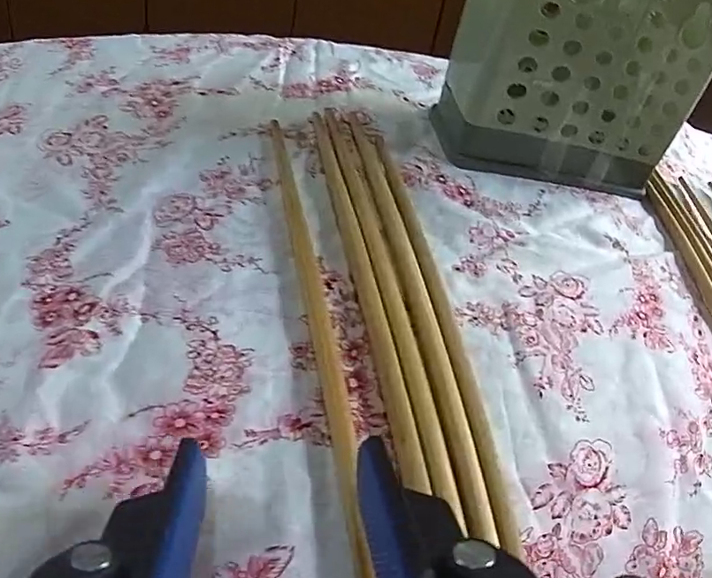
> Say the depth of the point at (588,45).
Roughly 21.2 cm.
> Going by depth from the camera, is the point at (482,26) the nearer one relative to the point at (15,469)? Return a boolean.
False
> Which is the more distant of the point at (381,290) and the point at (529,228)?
The point at (529,228).
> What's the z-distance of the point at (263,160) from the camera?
Roughly 23.2 cm.
